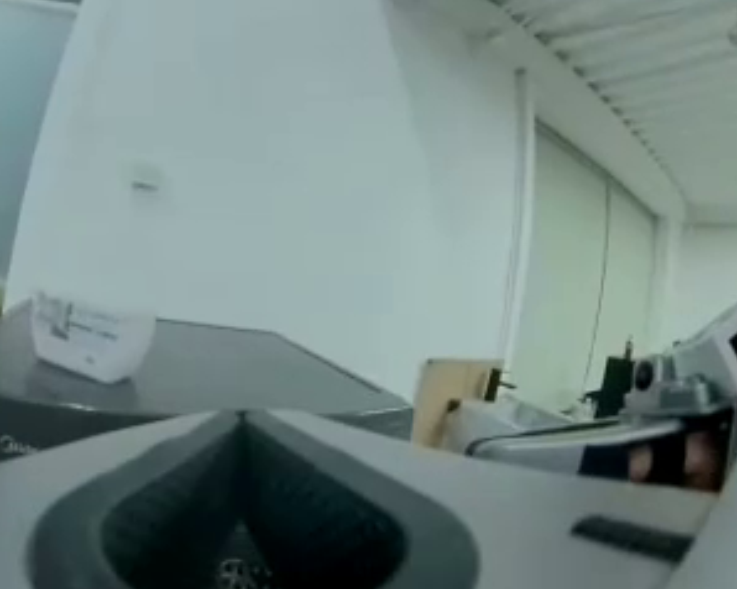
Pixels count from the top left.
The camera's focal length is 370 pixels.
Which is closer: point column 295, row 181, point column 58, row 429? Pretty sure it's point column 58, row 429.
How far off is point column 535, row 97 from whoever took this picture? About 2.32 m from the camera.
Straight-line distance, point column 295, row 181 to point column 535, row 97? They're about 1.92 m apart.
